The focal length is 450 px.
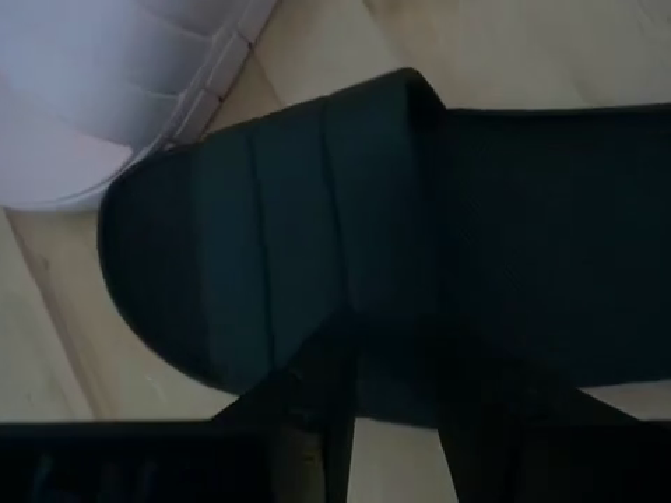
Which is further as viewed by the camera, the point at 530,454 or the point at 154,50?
the point at 154,50

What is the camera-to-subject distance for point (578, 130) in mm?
140

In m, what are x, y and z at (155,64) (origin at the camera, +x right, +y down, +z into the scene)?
(-0.061, -0.064, 0.156)

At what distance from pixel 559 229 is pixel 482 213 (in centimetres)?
2.4

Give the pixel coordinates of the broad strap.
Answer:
(277, 239)

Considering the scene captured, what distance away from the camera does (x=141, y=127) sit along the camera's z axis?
167mm

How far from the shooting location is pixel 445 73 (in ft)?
0.56

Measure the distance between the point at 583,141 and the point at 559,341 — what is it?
63 mm

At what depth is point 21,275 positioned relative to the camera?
0.21m

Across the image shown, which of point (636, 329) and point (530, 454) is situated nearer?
point (530, 454)

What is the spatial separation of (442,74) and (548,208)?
0.221ft

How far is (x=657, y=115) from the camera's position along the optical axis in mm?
134

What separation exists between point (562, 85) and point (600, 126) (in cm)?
3.1

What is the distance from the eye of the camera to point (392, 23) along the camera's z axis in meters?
0.18

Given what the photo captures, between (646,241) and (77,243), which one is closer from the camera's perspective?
(646,241)

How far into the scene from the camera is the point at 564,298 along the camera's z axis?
138 millimetres

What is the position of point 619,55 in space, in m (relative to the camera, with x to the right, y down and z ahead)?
(0.101, -0.070, 0.156)

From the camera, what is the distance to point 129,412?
0.647ft
